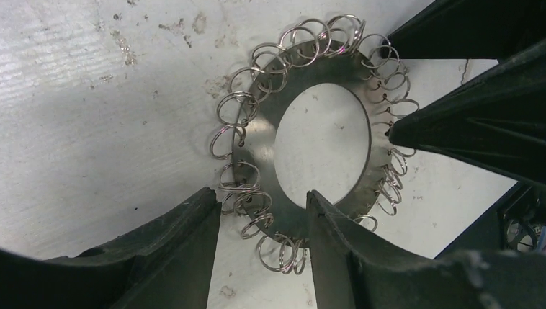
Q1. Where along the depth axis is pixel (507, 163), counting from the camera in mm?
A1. 156 mm

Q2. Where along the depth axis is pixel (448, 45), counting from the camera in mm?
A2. 214 mm

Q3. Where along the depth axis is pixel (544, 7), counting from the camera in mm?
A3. 173 mm

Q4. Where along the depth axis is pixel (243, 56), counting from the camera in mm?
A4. 172 mm

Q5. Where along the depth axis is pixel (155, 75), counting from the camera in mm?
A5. 149 mm

